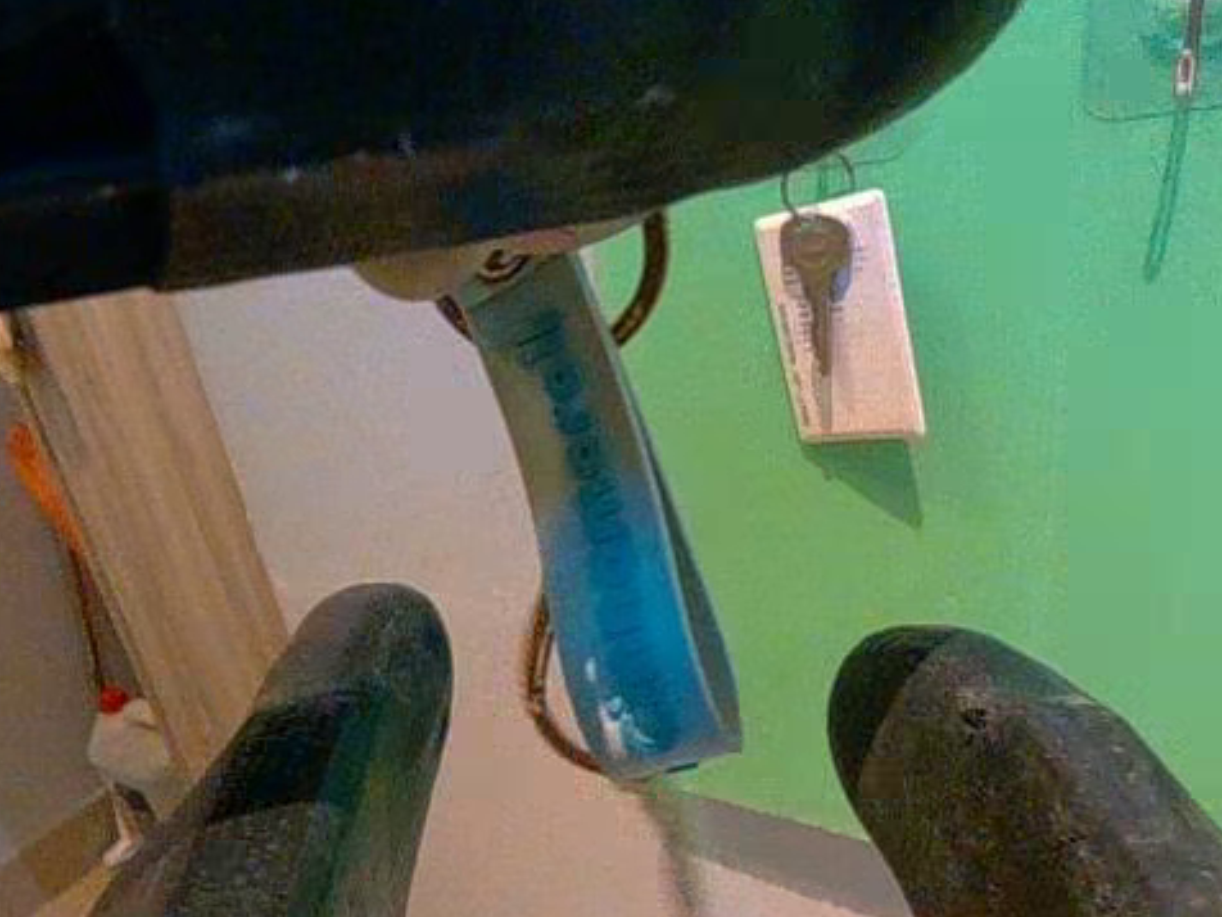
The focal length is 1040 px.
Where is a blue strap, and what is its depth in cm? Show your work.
Pixel: (640, 643)
Opposite edges: (516, 277), (679, 767)
Size in the image = √((679 − 516)² + (767 − 277)²) = 516 px
Physical size ≈ 5.1 cm
Distance from the camera = focal length × physical size / size in the image = 1040 × 5.1 / 516 = 10.3 cm
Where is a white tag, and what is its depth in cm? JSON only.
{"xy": [874, 394], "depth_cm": 34.3}
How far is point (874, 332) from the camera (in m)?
0.334
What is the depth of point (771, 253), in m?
0.347
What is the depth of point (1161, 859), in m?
0.063
